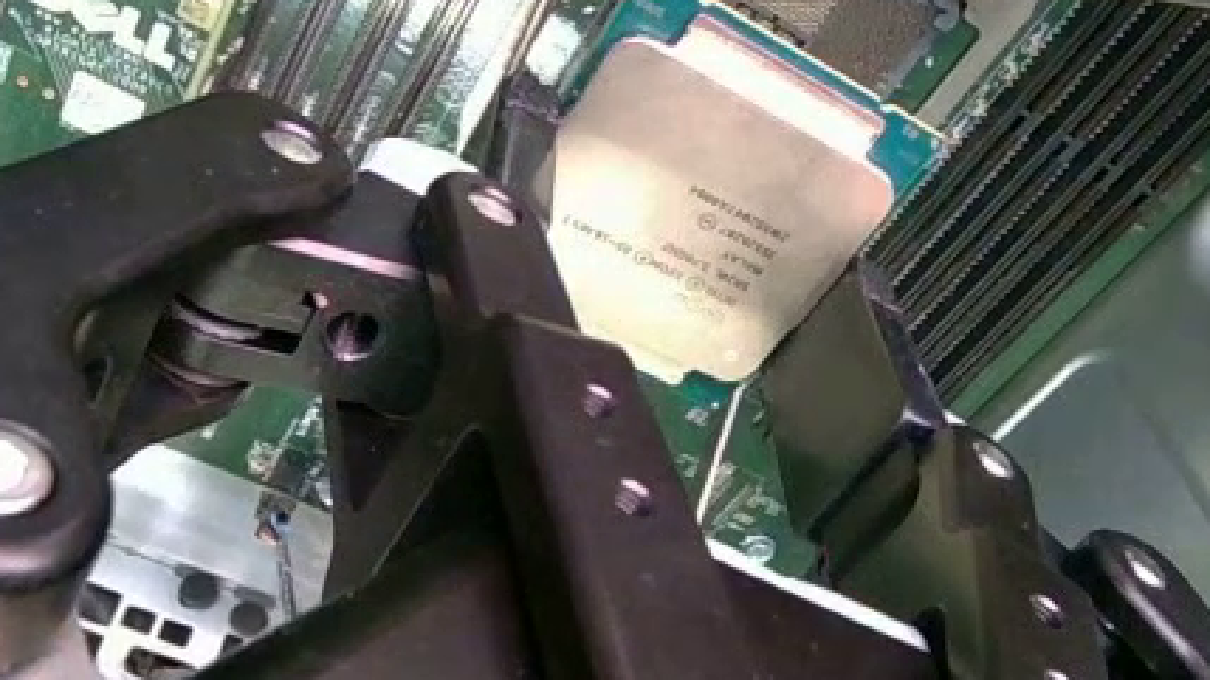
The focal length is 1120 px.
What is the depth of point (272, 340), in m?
0.105
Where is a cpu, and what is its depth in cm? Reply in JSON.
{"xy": [712, 207], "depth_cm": 14.6}
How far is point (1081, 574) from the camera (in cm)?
11.5
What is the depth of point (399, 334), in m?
0.106
